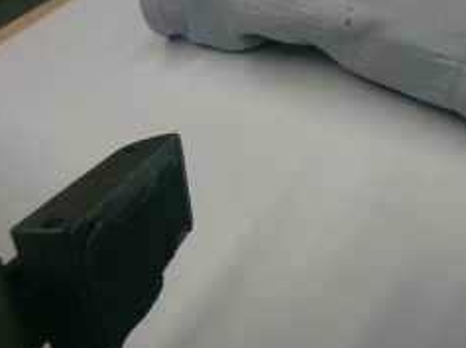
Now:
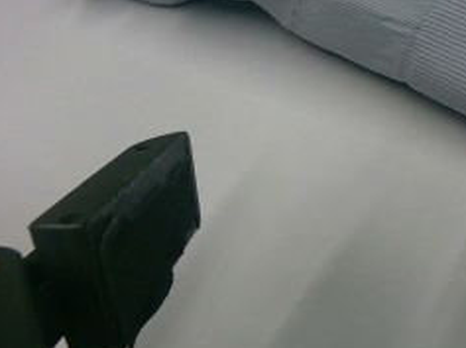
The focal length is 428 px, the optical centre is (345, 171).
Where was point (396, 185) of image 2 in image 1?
[448, 197]
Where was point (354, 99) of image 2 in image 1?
[407, 125]
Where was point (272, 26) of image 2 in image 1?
[331, 66]
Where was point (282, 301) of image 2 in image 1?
[352, 296]
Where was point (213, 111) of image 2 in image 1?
[282, 138]
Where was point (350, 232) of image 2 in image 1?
[410, 237]
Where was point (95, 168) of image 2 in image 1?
hidden
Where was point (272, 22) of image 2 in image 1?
[331, 63]
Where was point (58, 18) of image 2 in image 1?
[142, 65]
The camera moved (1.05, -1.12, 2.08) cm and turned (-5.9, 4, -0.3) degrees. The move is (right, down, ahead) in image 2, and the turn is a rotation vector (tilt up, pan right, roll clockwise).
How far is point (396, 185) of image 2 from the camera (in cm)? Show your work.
In image 1: (448, 197)
Lens distortion: small
Corrected for the turn = (448, 197) rotated by (5.9, -4, 0.3) degrees = (417, 153)
Disparity in y = 153 − 185 = -32 px
Pixels from centre = 153 − 171 = -18 px
Depth = (focal length × move down − pixels from centre × move ahead) / disparity = (428 × (-1.12) − (-18) × 2.08) / (-32) = (-479.36 − (-37.44)) / (-32) = -441.92 / (-32) = 13.8 cm
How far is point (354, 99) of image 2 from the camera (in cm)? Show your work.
In image 1: (407, 125)
Lens distortion: small
Corrected for the turn = (407, 125) rotated by (5.9, -4, 0.3) degrees = (378, 81)
Disparity in x = 378 − 354 = 24 px
Pixels from centre = 378 − 345 = 33 px
Depth = (focal length × move right − pixels from centre × move ahead) / disparity = (428 × 1.05 − 33 × 2.08) / 24 = (449.4 − 68.64) / 24 = 380.76 / 24 = 15.9 cm
